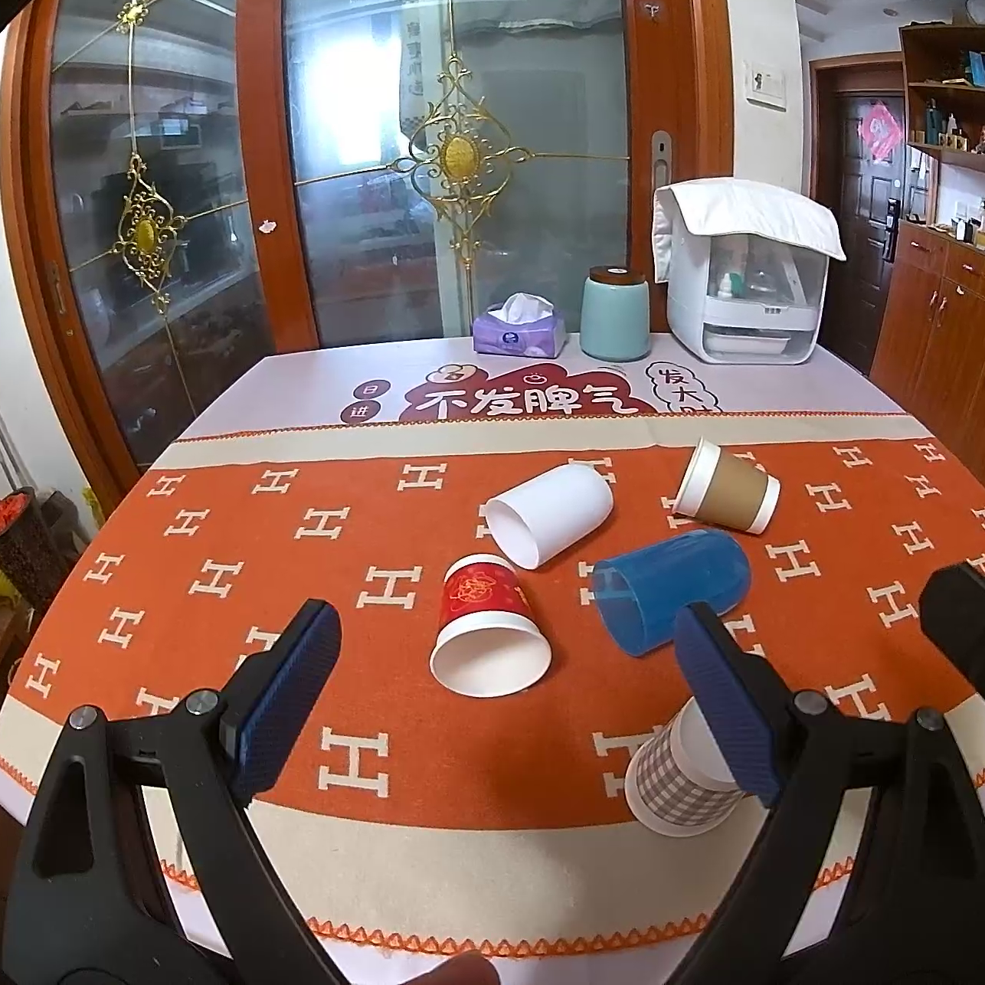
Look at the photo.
The red paper cup at 489,651 is roughly 6.2cm across.
To grasp the white cup at 536,519, the gripper must open about 6.1cm.
Between the blue plastic cup at 646,585 and the teal canister, the one that comes first in depth is the blue plastic cup.
The camera sees the white cup at 536,519 at a depth of 35.4cm.
